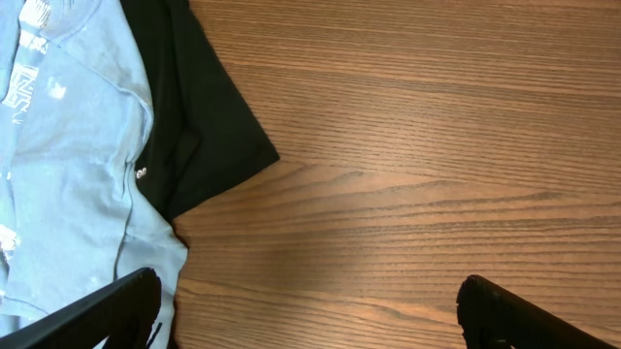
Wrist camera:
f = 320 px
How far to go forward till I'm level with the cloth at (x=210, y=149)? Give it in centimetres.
20.8 cm
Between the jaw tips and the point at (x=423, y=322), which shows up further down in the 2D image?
the point at (x=423, y=322)
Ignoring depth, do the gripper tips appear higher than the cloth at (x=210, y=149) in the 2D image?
no
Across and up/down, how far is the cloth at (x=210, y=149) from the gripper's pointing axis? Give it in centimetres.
left: 9.6 cm, then down: 3.8 cm
